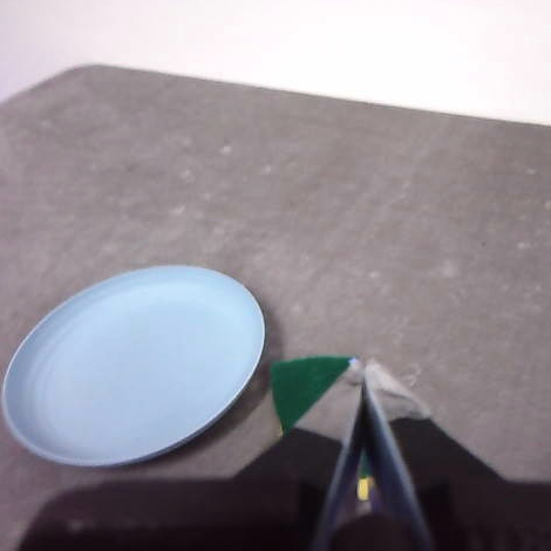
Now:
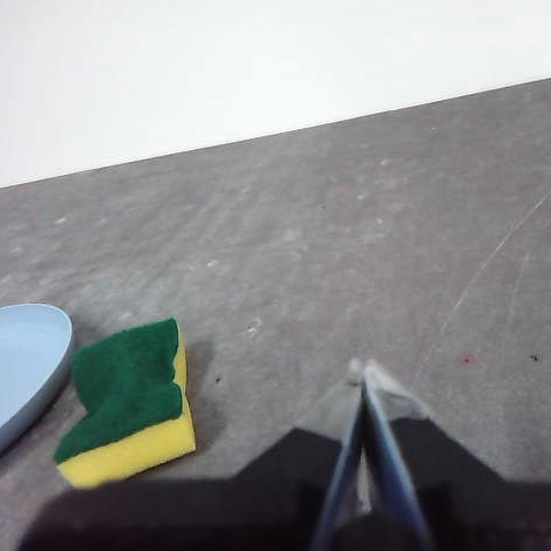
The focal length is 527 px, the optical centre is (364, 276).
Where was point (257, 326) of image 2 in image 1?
[416, 374]
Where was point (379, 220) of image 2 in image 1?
[537, 288]
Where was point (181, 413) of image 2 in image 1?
hidden
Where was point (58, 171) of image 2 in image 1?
[218, 76]
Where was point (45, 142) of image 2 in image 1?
[214, 46]
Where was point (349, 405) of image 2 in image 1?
on the gripper
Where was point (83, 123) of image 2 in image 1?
[257, 41]
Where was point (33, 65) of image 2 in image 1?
out of view
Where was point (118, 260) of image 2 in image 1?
[286, 232]
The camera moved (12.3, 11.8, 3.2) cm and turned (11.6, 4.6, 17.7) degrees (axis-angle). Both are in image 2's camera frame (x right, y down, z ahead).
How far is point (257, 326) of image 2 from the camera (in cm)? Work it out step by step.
Same point in image 1: (416, 374)
Lens distortion: small
Without the rotation = (416, 374) rotated by (-11.6, -4.6, -17.7) degrees = (421, 472)
Shift in x = 421 - 257 = 164 px
Pixels from centre = 421 - 364 = 57 px
Depth = (focal length · move right - pixels from centre · move ahead) / shift = (527 · 12.3 - 57 · 3.2) / 164 = (6482.1 - 182.4) / 164 = 6299.7 / 164 = 38.4 cm
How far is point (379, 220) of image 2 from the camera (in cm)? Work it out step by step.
Same point in image 1: (537, 288)
Lens distortion: small
Without the rotation = (537, 288) rotated by (-11.6, -4.6, -17.7) degrees = (506, 346)
Shift in x = 506 - 379 = 127 px
Pixels from centre = 506 - 364 = 142 px
Depth = (focal length · move right - pixels from centre · move ahead) / shift = (527 · 12.3 - 142 · 3.2) / 127 = (6482.1 - 454.4) / 127 = 6027.7 / 127 = 47.5 cm
